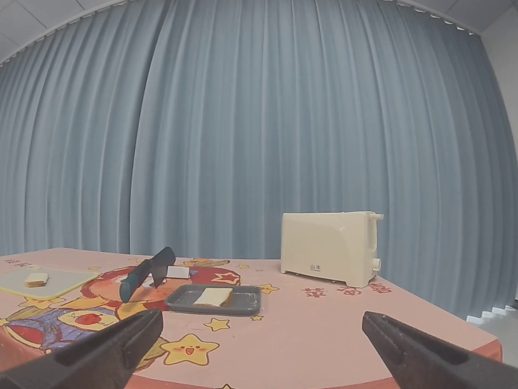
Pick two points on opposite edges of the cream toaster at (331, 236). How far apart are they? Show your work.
Physical size ≈ 14.8 cm
Opposite edges: (330, 279), (333, 213)
Apparent size = √((333 − 330)² + (279 − 213)²) = 66 px
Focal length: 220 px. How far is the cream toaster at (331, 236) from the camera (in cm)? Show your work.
Distance from the camera = focal length × physical size / apparent size = 220 × 14.8 / 66 = 49.3 cm
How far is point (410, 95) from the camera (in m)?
1.243
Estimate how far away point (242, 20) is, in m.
1.285
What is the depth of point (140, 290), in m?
0.385
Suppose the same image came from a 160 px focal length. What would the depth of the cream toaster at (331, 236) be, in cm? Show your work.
Distance from the camera = focal length × physical size / apparent size = 160 × 14.8 / 66 = 35.9 cm
